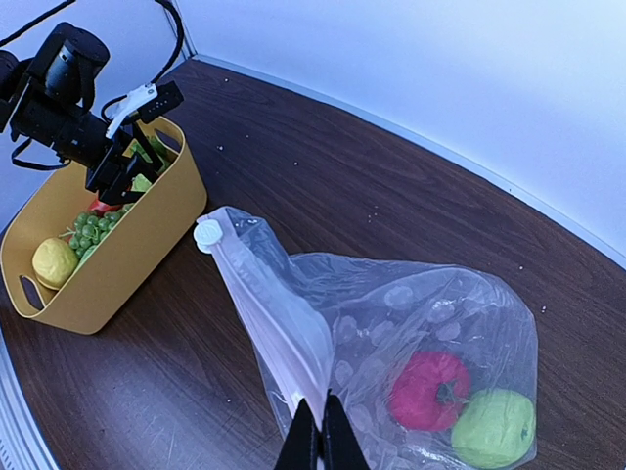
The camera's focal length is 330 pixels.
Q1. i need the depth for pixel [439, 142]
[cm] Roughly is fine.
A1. It's 48 cm away.

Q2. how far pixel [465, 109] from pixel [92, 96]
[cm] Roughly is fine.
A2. Around 45 cm.

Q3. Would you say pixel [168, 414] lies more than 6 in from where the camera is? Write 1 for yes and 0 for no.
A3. 1

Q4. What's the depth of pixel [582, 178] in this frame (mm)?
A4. Somewhere near 332 mm.

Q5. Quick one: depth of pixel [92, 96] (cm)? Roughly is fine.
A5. It's roughly 26 cm from the lens.

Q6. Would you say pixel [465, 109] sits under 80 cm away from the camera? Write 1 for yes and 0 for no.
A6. 1

